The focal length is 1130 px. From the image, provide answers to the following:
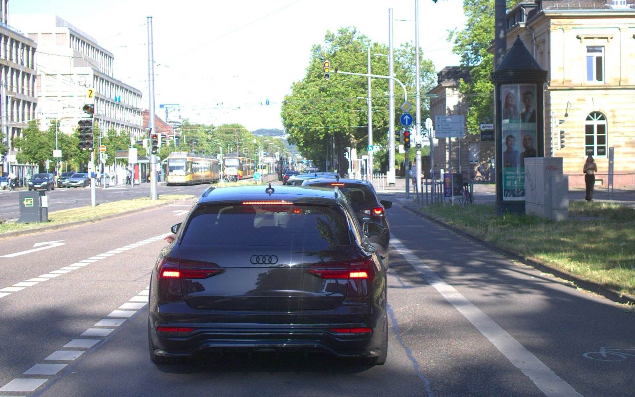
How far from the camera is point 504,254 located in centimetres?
2249

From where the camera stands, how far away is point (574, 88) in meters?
66.5

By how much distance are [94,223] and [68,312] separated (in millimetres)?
19430

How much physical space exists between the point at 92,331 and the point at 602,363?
4941 millimetres

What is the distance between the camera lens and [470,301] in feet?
46.0

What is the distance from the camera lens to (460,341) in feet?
34.7

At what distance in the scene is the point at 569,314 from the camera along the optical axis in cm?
1264

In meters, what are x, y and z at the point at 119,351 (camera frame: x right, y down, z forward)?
(-1.72, 1.37, 9.95)

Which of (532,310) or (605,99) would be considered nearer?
(532,310)

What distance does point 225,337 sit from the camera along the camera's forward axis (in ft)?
26.8

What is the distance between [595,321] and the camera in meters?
12.0

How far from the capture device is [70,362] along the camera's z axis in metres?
9.31

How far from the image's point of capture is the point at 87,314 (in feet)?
40.6

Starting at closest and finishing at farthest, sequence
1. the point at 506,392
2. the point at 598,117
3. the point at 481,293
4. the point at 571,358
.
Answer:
the point at 506,392
the point at 571,358
the point at 481,293
the point at 598,117

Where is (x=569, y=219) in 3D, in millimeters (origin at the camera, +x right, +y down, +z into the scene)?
(6345, 631, 28332)

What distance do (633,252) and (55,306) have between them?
10.6m

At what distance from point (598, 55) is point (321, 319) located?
61.9 meters

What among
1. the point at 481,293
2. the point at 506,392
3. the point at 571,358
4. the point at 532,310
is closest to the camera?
the point at 506,392

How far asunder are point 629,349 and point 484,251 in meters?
13.2

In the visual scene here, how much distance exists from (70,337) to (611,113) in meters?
59.9

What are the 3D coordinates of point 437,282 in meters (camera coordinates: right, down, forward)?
(1.79, 1.28, 16.68)

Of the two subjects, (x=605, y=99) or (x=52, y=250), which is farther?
(x=605, y=99)
